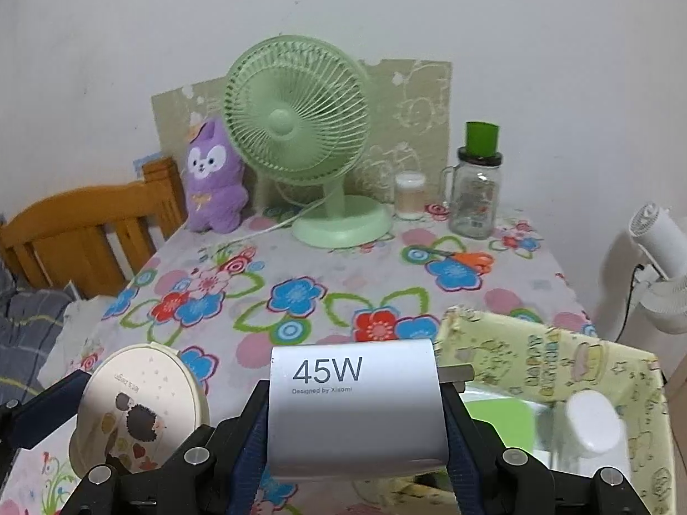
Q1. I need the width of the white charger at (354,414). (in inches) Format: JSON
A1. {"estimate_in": 2.1}

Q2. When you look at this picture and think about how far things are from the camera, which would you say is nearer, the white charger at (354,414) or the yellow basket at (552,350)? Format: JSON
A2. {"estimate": "white charger"}

